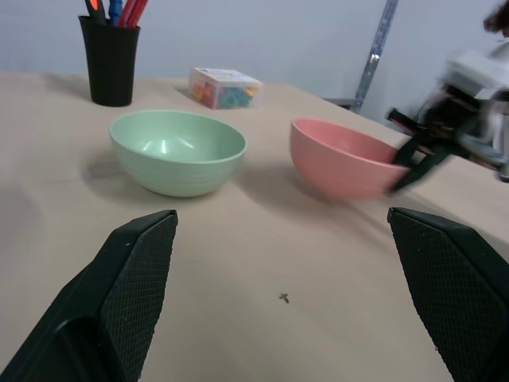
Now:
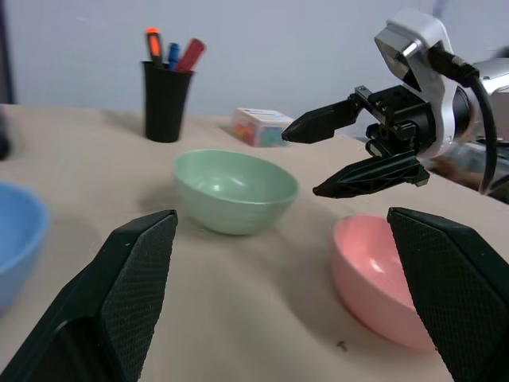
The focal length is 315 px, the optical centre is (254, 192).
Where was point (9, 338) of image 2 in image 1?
out of view
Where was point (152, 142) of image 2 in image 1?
[100, 107]
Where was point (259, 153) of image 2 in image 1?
[217, 114]
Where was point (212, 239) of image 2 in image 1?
[160, 202]
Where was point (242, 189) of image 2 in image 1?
[191, 149]
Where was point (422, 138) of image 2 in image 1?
moved
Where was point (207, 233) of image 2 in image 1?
[154, 197]
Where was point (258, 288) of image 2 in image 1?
[205, 248]
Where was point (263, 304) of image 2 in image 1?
[209, 263]
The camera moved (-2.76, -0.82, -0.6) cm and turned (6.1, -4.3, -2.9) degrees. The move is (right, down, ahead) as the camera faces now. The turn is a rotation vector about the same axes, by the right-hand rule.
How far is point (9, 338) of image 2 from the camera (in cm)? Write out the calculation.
Match in image 1: out of view, so can't triangulate
Depth by eye ≈ 18.2 cm
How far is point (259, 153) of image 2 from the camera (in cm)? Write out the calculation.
Match in image 1: (217, 114)
Lens distortion: small
Without the rotation = (217, 114) rotated by (-6.1, 4.3, 2.9) degrees = (244, 148)
Shift in x = 244 - 259 = -15 px
Pixels from centre = 244 - 254 = -10 px
Depth = (focal length × move right - pixels from centre × move ahead) / shift = (315 × (-2.76) - (-10) × (-0.6)) / (-15) = (-869.4 - 6) / (-15) = -875.4 / (-15) = 58.4 cm
